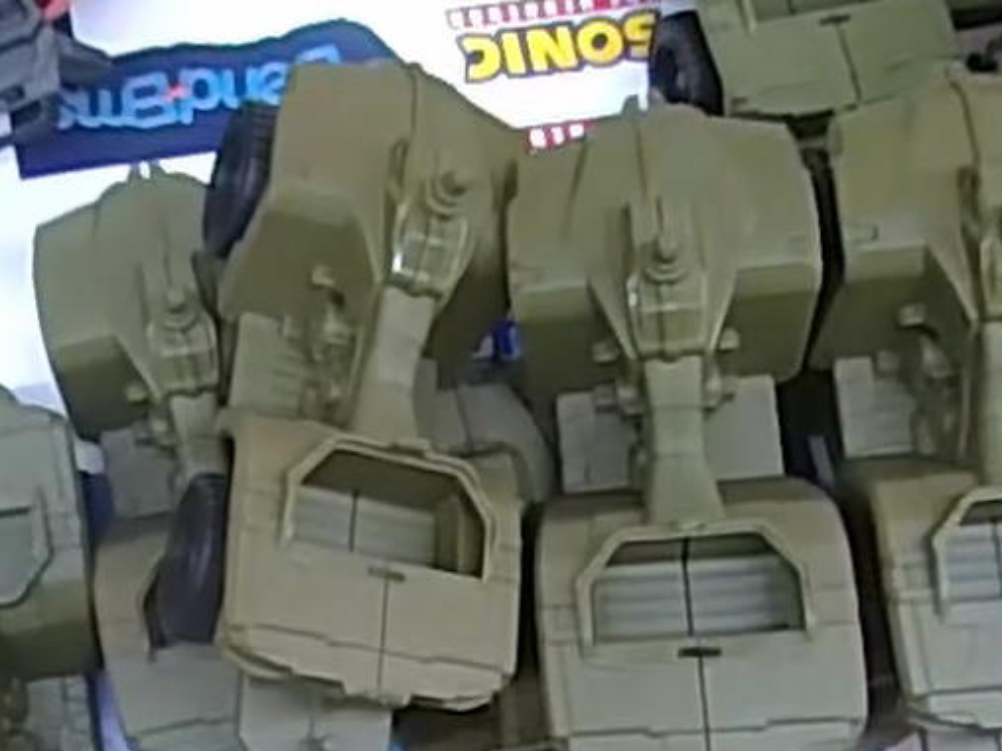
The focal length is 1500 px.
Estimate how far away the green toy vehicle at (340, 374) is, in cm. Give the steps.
Opposite edges: (370, 64), (365, 702)
True size ≈ 17.3 cm
Size in pixels = √((370 − 365)² + (702 − 64)²) = 638 px
Depth = focal length × true size / size in pixels = 1500 × 17.3 / 638 = 40.7 cm
